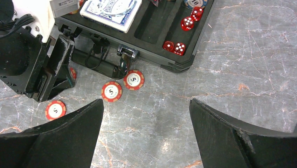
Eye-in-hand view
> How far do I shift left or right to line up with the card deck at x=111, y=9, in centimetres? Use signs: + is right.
-6.0
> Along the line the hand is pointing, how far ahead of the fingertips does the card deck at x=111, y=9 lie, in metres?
0.180
